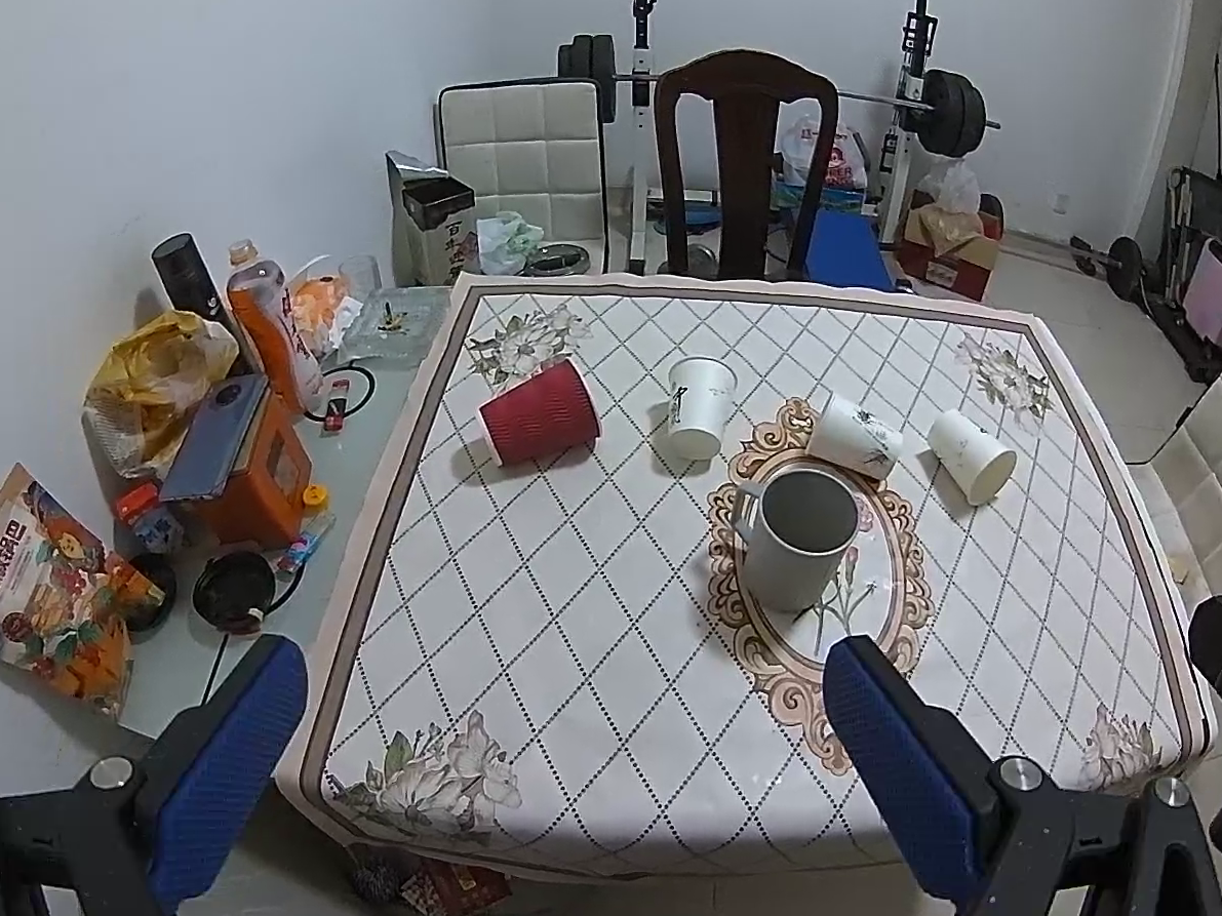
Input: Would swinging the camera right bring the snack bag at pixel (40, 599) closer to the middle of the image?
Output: no
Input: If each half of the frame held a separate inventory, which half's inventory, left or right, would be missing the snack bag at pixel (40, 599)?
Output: right
